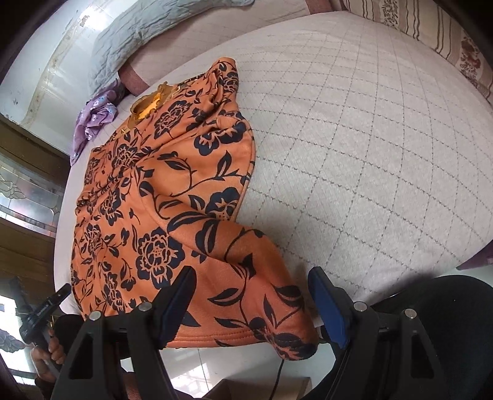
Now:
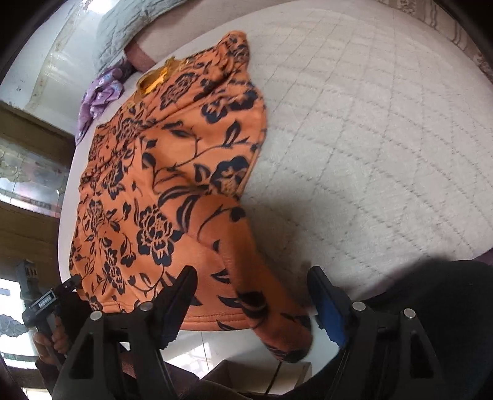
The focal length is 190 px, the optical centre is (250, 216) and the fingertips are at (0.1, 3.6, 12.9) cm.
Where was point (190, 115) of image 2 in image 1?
[184, 146]
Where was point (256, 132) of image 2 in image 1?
[246, 164]
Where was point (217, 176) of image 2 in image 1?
[211, 207]
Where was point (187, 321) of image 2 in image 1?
[186, 340]
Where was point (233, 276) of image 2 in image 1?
[229, 298]
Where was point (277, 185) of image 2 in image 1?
[266, 214]
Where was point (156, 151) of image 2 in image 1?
[153, 180]
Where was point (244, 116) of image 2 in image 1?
[234, 148]
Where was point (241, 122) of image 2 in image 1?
[231, 155]
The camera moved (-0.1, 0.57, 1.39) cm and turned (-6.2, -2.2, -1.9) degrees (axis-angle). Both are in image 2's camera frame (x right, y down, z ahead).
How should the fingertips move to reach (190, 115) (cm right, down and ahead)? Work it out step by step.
Same point in image 1: (184, 146)
Lens distortion: too large to triangulate
Estimated depth ~ 17.6 cm
Right of the camera ~ -6.4 cm
Down from the camera ~ -10.8 cm
From the fingertips = (right, down, depth) - fingertips = (-6.4, -10.8, 17.6) - (0.1, 3.6, 12.9) = (-6.5, -14.4, 4.7) cm
Would the fingertips close on that exact spot? no
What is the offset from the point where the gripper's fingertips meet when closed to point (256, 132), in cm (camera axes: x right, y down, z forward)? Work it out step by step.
Same point in image 1: (246, 164)
Lens distortion: small
With the camera's turn undone = (246, 164) rotated by (6.2, 2.2, 1.9) degrees = (255, 141)
Disparity in y = 141 - 132 = 9 px, too small to triangulate
Estimated depth ~ 15.0 cm
Right of the camera ~ 0.6 cm
Down from the camera ~ -7.1 cm
From the fingertips = (right, down, depth) - fingertips = (0.6, -7.1, 15.0) - (0.1, 3.6, 12.9) = (0.5, -10.7, 2.1) cm
Would the fingertips close on that exact spot? no
